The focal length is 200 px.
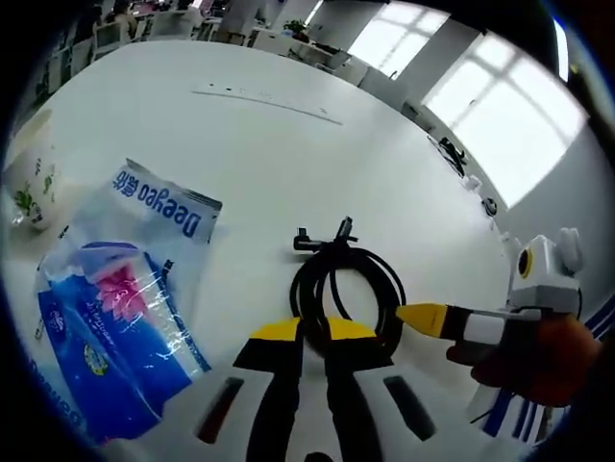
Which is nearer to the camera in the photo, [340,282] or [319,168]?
[340,282]

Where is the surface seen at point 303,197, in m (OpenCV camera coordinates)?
(-0.010, -0.032, 0.205)

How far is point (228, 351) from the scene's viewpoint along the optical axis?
0.102 meters

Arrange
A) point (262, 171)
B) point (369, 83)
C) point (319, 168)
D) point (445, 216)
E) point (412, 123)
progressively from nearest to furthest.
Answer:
point (262, 171) → point (319, 168) → point (445, 216) → point (412, 123) → point (369, 83)

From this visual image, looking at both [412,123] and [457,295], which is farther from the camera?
[412,123]

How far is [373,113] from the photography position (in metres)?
0.607

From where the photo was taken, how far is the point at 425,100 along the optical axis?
196.9cm

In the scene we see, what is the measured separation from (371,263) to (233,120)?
0.780 ft

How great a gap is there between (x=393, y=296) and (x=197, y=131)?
27.2 centimetres

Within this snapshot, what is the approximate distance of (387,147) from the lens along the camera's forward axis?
1.437 ft

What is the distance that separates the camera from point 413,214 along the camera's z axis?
0.311 meters

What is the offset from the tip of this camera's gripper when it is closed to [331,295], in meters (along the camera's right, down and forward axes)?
(0.017, 0.004, 0.035)

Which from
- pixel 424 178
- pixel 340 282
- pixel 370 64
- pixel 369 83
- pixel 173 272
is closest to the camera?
pixel 173 272

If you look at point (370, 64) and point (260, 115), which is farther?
point (370, 64)

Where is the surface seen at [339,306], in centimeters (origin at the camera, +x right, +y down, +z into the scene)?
(2.1, 6.0, 14.9)

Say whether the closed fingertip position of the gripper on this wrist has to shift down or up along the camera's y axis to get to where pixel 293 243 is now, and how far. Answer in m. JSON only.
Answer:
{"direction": "up", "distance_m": 0.039}

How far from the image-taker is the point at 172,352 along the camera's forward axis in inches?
2.94

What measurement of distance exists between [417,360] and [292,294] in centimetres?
15.6

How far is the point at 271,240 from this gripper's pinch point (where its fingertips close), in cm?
6.4

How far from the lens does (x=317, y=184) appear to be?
0.229m

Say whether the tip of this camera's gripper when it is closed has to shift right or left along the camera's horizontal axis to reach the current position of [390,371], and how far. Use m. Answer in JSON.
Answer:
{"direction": "right", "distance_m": 0.030}

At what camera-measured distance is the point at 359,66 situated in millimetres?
2620

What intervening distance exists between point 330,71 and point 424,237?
286.0 cm

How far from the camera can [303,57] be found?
232.1cm

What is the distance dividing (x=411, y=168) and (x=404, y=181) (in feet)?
0.371

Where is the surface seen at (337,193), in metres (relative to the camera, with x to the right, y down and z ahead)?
(0.029, -0.041, 0.236)

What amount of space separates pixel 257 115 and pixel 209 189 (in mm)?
163
